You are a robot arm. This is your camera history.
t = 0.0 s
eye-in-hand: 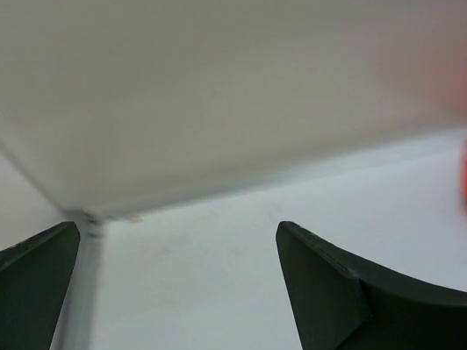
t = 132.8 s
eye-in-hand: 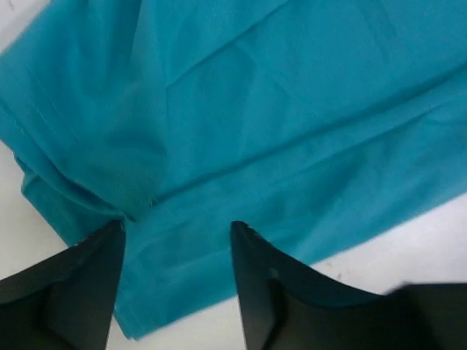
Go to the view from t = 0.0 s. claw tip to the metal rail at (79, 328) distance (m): 0.436
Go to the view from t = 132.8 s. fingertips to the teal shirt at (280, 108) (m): 0.095
